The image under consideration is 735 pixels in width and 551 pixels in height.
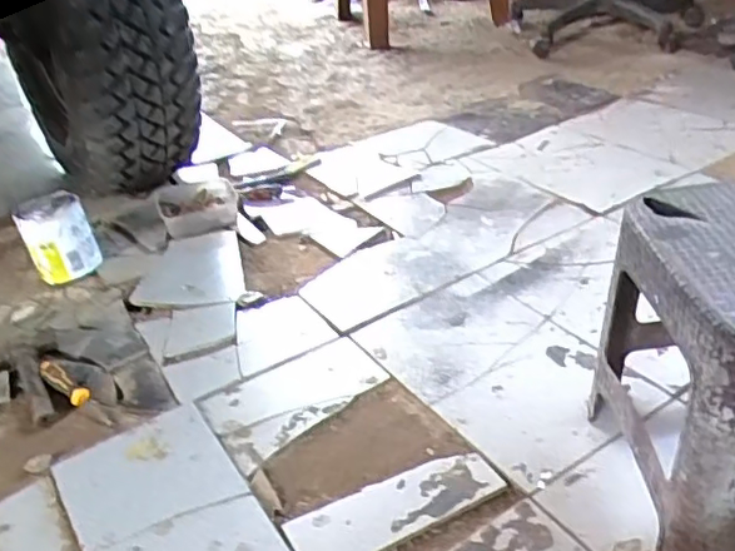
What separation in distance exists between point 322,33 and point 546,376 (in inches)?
73.39

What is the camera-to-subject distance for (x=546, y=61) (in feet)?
6.595

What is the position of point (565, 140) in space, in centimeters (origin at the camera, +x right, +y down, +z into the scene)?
(44.3, -30.1, 165.1)

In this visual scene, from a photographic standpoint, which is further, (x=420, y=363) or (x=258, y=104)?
(x=258, y=104)

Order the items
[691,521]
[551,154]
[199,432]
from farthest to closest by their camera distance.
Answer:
[551,154] → [199,432] → [691,521]

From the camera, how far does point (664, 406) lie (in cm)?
92.6

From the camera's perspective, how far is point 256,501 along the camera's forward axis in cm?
86.4

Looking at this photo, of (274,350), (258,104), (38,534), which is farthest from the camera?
(258,104)

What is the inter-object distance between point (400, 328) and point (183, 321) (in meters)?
0.344

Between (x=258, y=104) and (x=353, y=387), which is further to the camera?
(x=258, y=104)

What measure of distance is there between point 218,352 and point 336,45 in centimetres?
156.4

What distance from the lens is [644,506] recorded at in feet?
2.638

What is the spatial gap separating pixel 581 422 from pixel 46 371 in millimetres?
738

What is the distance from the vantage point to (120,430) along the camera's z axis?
3.298ft

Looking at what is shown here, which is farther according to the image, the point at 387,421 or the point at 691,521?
the point at 387,421

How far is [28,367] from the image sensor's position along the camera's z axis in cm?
110.6

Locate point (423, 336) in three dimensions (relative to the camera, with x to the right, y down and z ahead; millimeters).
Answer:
(83, 89, 1090)

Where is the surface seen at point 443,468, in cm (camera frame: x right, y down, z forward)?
(9.1, 22.9, 88.1)

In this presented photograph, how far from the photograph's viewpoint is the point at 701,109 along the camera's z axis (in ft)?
5.541

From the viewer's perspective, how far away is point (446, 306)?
115.6cm

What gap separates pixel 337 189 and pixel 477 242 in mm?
366

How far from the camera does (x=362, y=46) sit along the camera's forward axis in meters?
2.314

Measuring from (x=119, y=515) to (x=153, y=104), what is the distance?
0.757 meters
